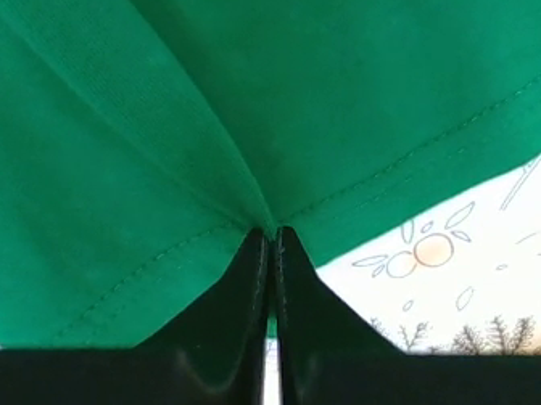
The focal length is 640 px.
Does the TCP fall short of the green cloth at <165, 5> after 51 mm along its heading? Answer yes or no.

no

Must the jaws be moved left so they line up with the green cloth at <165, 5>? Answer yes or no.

yes

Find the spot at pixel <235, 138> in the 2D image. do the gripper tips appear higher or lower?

lower

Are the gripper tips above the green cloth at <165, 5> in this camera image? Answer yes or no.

no

